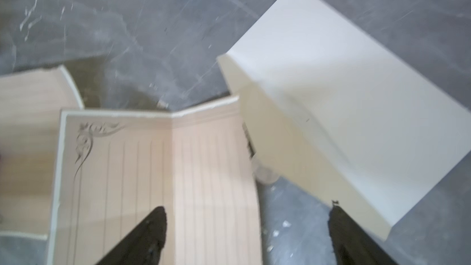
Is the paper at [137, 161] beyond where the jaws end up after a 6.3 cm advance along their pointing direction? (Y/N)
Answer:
Y
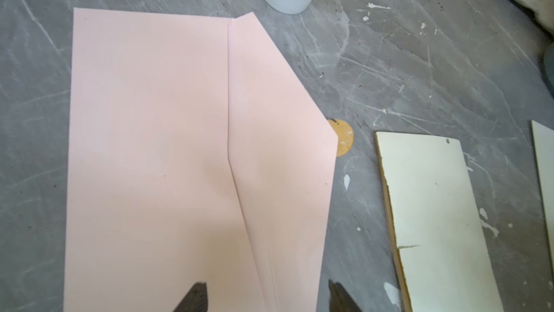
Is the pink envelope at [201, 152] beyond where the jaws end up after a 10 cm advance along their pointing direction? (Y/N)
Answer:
N
